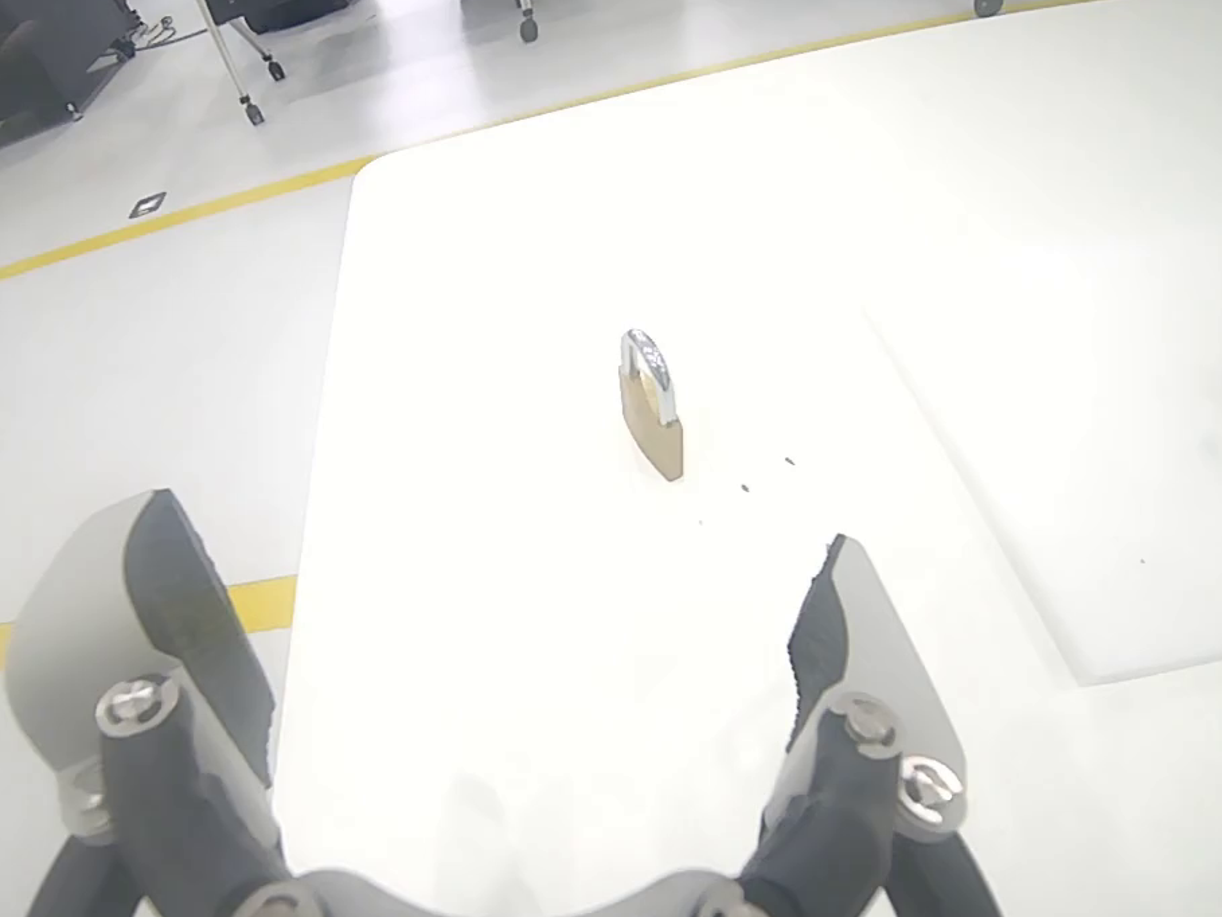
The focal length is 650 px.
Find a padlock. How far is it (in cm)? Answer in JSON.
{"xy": [654, 402], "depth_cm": 25.9}
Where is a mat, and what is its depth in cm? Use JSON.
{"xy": [1166, 504], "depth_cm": 22.7}
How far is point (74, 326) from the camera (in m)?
1.860
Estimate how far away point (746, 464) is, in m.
0.276
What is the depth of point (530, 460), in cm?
30.1
